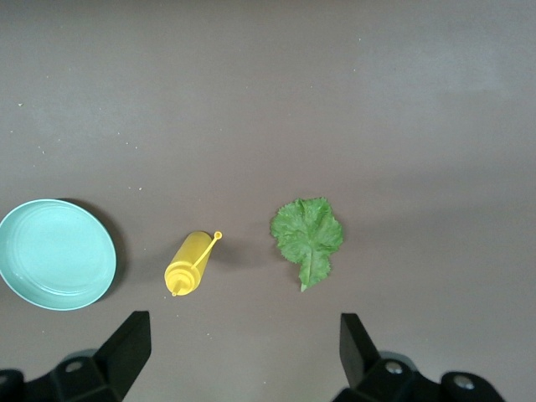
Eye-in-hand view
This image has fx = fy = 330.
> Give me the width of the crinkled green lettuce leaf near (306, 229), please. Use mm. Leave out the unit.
110
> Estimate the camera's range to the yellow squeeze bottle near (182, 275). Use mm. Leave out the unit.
420
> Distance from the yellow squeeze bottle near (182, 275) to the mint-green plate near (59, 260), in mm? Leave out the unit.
293
